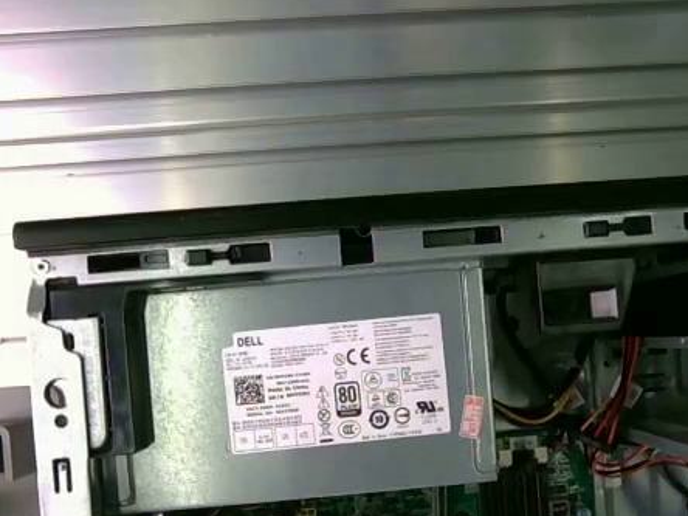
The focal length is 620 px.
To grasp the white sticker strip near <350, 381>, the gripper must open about 4.2 centimetres.
